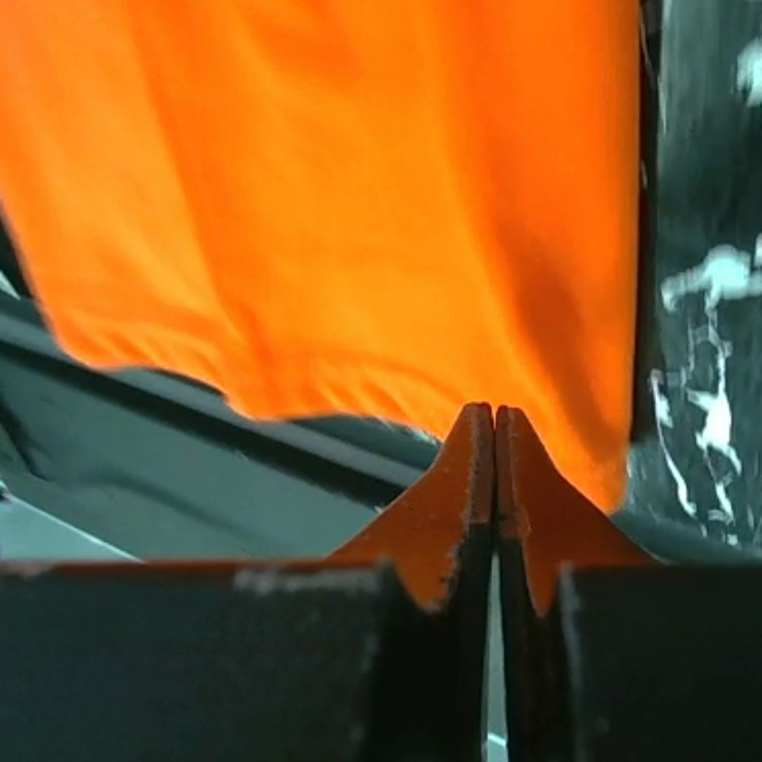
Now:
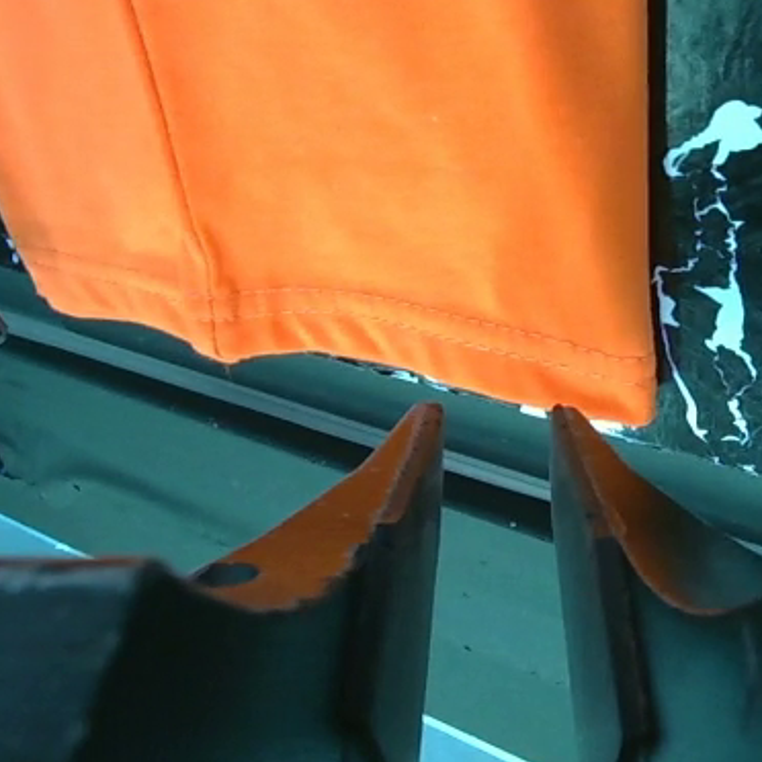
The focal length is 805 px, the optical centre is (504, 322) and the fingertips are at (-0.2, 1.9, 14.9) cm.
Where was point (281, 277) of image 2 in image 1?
[311, 346]
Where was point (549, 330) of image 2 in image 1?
[555, 420]
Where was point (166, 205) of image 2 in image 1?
[200, 273]
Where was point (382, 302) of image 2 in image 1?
[404, 375]
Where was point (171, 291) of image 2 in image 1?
[204, 348]
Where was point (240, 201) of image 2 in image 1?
[272, 278]
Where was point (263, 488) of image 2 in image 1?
[286, 510]
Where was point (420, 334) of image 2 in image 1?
[439, 405]
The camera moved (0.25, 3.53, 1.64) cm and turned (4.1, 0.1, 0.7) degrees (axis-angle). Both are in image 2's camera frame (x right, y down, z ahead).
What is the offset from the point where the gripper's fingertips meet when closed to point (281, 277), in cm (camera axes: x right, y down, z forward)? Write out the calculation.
Match in image 1: (311, 346)
Lens distortion: small
Corrected for the turn = (311, 346) rotated by (-4.1, -0.1, -0.7) degrees = (309, 406)
Shift in y = 406 - 277 = 129 px
Pixels from centre = 406 - 322 = 84 px
Depth = (focal length * move down - pixels from centre * move ahead) / shift = (805 * 3.53 - 84 * 1.64) / 129 = (2841.65 - 137.76) / 129 = 2703.89 / 129 = 21.0 cm
Right of the camera = (x - centre x) * depth / focal length = (281 - 504) * 21.0 / 805 = -5.8 cm
Down from the camera = (y - centre y) * depth / focal length = (277 - 322) * 21.0 / 805 = -1.2 cm
From the fingertips = (right, down, depth) - fingertips = (-5.8, -1.2, 21.0) - (-0.2, 1.9, 14.9) = (-5.6, -3.1, 6.1) cm
Between the fingers? no
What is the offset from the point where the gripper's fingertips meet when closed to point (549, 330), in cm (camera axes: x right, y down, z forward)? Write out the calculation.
Match in image 1: (555, 420)
Lens distortion: small
Corrected for the turn = (555, 420) rotated by (-4.1, -0.1, -0.7) degrees = (556, 478)
Shift in y = 478 - 330 = 148 px
Pixels from centre = 478 - 322 = 156 px
Depth = (focal length * move down - pixels from centre * move ahead) / shift = (805 * 3.53 - 156 * 1.64) / 148 = (2841.65 - 255.84) / 148 = 2585.81 / 148 = 17.5 cm
Right of the camera = (x - centre x) * depth / focal length = (549 - 504) * 17.5 / 805 = 1.0 cm
Down from the camera = (y - centre y) * depth / focal length = (330 - 322) * 17.5 / 805 = 0.2 cm
From the fingertips = (right, down, depth) - fingertips = (1.0, 0.2, 17.5) - (-0.2, 1.9, 14.9) = (1.2, -1.7, 2.6) cm
Between the fingers? no
